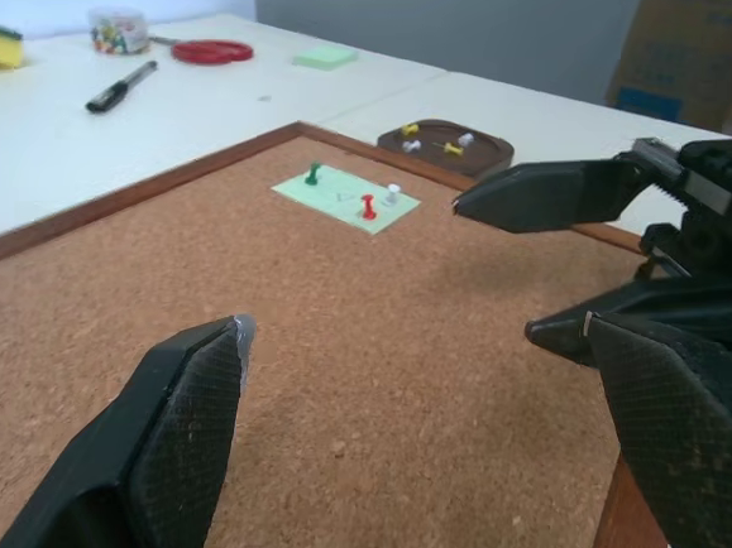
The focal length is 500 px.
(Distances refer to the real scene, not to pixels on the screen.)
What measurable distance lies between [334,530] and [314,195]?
201 mm

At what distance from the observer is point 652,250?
174 mm

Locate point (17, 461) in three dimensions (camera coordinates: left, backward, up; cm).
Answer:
(10.4, -14.9, -5.6)

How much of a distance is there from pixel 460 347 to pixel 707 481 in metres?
0.14

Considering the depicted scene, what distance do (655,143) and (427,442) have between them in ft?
0.46

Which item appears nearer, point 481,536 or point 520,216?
point 481,536

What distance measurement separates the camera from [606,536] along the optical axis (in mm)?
142

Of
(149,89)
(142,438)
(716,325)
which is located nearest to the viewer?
(142,438)

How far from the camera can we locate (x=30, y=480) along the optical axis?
0.474ft

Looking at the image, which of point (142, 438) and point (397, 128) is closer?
point (142, 438)

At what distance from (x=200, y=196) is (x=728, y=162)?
24.9cm

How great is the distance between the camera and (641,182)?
18.8 cm

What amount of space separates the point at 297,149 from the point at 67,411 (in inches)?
9.26

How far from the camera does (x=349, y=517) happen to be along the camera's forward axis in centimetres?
14.2

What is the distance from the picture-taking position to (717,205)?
14.8 centimetres

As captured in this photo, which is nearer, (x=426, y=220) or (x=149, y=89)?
(x=426, y=220)

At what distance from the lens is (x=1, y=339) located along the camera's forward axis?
0.19 meters

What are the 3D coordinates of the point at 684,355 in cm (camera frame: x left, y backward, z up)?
(-4.9, -7.4, -1.2)

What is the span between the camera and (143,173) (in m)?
0.33

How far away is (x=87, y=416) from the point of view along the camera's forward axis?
0.536ft

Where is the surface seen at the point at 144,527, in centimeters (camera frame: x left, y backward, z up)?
(2.7, -6.1, -3.1)

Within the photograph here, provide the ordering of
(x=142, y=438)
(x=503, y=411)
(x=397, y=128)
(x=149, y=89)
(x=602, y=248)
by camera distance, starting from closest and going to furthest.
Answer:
(x=142, y=438)
(x=503, y=411)
(x=602, y=248)
(x=397, y=128)
(x=149, y=89)

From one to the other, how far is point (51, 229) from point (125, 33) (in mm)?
409
